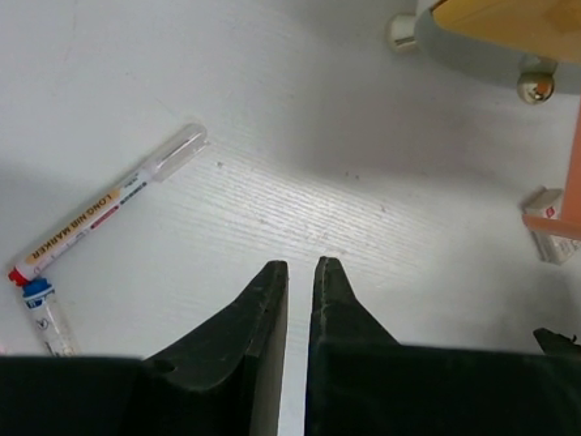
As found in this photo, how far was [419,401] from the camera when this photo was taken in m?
0.04

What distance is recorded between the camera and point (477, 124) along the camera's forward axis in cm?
37.6

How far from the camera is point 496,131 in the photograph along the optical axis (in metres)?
0.38

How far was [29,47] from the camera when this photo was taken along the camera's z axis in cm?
27.8

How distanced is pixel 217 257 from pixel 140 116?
0.10 metres

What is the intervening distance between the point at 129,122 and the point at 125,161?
0.02 metres

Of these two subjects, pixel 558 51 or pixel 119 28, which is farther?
pixel 119 28

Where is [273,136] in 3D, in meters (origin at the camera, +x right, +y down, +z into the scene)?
(-0.011, -0.052, 0.326)

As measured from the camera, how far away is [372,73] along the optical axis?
34.5cm

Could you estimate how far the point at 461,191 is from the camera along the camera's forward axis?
376 millimetres

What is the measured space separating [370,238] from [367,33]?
0.457ft

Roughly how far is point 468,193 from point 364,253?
0.314 ft

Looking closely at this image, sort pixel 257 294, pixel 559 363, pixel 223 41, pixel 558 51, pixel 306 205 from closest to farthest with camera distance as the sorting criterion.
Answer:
1. pixel 559 363
2. pixel 257 294
3. pixel 558 51
4. pixel 223 41
5. pixel 306 205

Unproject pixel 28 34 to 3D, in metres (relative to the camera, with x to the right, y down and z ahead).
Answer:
(-0.141, -0.099, 0.277)

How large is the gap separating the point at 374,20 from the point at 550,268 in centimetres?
24.6

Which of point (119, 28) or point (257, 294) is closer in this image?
point (257, 294)

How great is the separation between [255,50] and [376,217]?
137 millimetres

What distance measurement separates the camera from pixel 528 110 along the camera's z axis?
39.1 centimetres

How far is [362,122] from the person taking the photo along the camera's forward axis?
34.5cm

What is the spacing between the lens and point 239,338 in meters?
0.09

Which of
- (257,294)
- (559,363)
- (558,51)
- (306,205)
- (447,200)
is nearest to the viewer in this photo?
(559,363)

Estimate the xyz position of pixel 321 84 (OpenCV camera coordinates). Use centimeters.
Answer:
(2.1, -8.8, 33.4)

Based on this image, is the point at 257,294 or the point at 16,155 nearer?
the point at 257,294
